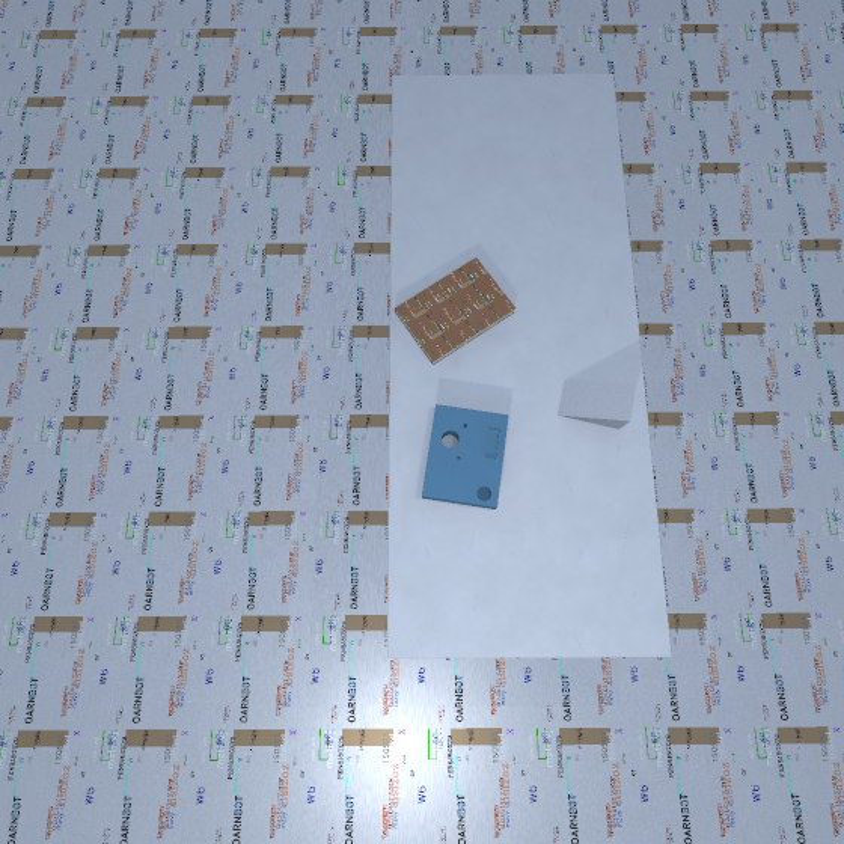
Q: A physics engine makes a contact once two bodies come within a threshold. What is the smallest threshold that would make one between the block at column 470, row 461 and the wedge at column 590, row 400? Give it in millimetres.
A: 105
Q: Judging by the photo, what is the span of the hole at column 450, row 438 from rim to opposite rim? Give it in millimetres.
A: 35
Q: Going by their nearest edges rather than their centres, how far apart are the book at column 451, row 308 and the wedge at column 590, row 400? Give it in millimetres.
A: 179
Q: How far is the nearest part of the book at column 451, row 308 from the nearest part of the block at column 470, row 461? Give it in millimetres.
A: 95
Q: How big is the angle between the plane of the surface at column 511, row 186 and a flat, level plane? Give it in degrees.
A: 0
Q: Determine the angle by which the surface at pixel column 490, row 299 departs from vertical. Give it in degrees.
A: 90
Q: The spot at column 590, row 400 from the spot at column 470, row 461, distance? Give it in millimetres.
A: 273
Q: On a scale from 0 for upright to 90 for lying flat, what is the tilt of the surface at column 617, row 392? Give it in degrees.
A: 62
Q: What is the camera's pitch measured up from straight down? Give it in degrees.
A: 14
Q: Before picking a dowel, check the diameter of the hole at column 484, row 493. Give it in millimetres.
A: 28
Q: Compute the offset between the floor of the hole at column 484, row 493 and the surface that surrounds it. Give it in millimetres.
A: 17
